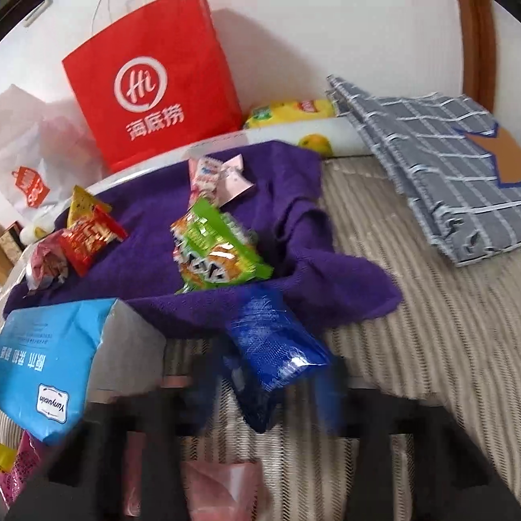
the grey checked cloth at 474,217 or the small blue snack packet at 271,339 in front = the small blue snack packet
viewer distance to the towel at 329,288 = 12 centimetres
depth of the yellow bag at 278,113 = 30 centimetres
